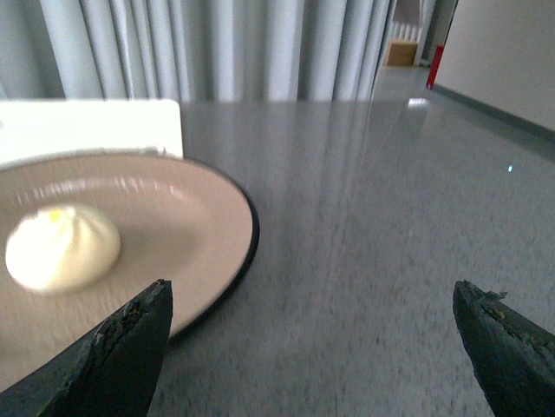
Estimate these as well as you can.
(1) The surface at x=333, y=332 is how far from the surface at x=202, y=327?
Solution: ~0.081 meters
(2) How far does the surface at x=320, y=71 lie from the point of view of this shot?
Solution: ~0.657 meters
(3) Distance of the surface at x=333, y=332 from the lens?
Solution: ~0.215 meters
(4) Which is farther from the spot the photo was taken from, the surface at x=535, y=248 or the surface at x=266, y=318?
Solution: the surface at x=535, y=248
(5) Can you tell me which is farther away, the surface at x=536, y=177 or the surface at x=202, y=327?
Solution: the surface at x=536, y=177
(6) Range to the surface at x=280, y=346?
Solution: ~0.204 meters
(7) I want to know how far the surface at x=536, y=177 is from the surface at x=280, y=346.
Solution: ~0.426 meters
